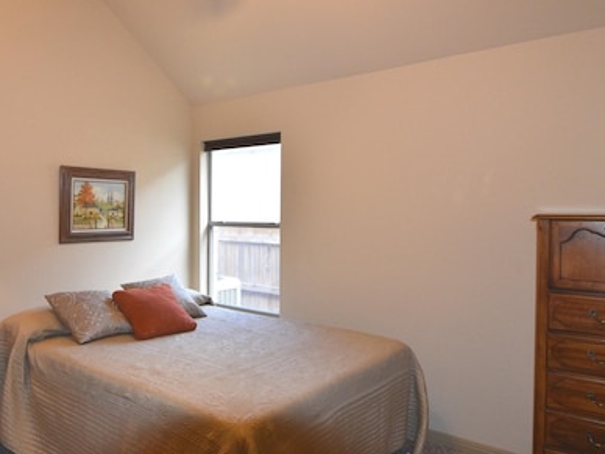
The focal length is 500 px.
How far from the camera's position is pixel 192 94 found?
14.0 feet

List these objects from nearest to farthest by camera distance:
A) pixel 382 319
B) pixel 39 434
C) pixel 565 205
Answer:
pixel 39 434
pixel 565 205
pixel 382 319

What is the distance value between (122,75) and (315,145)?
163cm

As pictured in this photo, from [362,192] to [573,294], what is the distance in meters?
1.44

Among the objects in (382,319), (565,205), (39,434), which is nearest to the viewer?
(39,434)

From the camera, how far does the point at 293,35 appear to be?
3396 millimetres

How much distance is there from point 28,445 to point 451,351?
8.28 feet

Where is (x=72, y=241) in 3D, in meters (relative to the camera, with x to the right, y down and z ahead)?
(-1.67, 0.10, 3.43)

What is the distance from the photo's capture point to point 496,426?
10.4 feet

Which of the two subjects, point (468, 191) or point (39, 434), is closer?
point (39, 434)

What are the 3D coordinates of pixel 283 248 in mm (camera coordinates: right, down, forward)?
(-168, 169, 3934)

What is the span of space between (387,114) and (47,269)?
101 inches

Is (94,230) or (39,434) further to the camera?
(94,230)

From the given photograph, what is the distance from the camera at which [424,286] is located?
11.0 feet

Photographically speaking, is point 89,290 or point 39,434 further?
point 89,290

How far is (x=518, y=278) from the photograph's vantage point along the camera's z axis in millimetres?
3086

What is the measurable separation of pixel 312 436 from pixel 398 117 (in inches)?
83.7

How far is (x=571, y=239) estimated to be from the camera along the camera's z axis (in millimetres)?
2505

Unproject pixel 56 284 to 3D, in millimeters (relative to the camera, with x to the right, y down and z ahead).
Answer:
(-1749, 412, 3356)

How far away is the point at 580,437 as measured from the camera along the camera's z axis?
8.28 ft

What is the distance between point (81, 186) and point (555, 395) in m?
3.14

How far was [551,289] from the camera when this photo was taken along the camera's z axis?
8.36 feet

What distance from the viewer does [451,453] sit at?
127 inches
